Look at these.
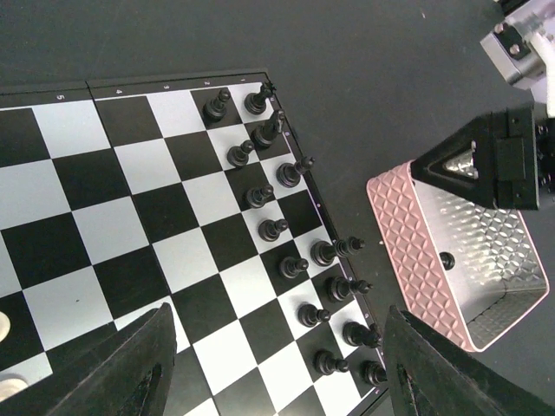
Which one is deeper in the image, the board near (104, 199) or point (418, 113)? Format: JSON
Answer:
{"value": "point (418, 113)"}
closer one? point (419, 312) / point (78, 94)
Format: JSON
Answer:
{"value": "point (78, 94)"}
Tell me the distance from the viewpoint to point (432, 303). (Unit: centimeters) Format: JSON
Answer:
{"value_cm": 28.6}
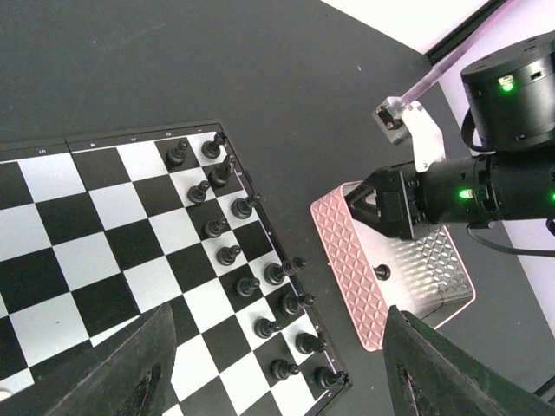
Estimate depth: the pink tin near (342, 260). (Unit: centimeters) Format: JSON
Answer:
{"value_cm": 34.9}
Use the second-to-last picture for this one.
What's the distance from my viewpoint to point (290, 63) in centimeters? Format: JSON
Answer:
{"value_cm": 32.5}
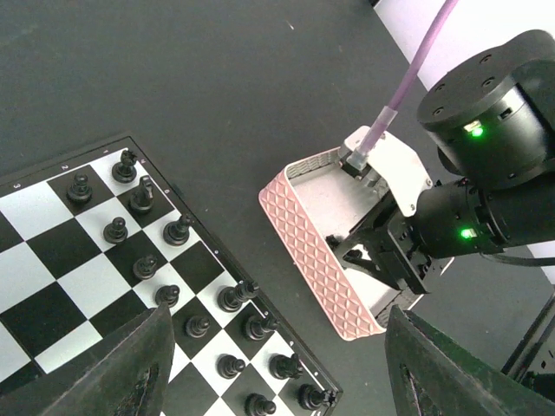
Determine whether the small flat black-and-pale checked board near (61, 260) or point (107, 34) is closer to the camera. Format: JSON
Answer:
{"value": "small flat black-and-pale checked board near (61, 260)"}
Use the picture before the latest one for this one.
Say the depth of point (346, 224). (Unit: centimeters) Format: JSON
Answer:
{"value_cm": 34.3}
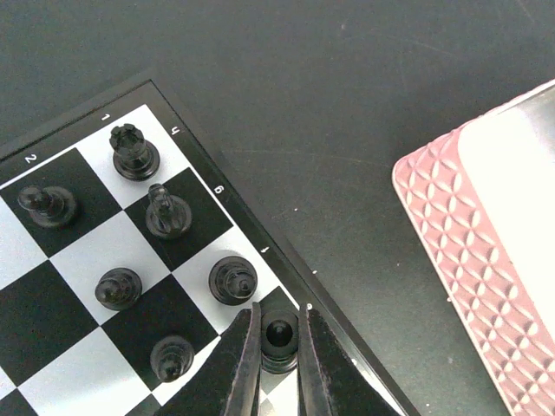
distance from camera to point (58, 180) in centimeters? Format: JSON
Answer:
{"value_cm": 13.1}
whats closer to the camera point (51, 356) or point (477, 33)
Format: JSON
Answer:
{"value": "point (51, 356)"}
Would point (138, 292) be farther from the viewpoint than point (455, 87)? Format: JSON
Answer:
{"value": false}
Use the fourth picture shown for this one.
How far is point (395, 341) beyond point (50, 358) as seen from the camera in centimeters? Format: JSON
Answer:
{"value_cm": 5.1}
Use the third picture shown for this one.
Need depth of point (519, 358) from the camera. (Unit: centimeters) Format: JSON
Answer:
{"value_cm": 44.8}
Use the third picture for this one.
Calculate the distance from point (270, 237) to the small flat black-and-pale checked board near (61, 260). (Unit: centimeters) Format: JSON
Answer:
{"value_cm": 17.3}
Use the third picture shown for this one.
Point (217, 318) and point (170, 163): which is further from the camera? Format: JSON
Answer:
{"value": "point (170, 163)"}
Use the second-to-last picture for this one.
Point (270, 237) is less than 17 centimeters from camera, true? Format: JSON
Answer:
{"value": false}
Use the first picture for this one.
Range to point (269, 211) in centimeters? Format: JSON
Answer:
{"value_cm": 24.7}
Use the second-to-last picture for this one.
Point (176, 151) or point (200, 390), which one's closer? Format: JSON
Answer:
{"value": "point (200, 390)"}
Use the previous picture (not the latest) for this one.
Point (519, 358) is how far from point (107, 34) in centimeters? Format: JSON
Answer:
{"value_cm": 62.4}
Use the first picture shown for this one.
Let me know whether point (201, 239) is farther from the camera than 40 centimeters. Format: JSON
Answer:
{"value": false}
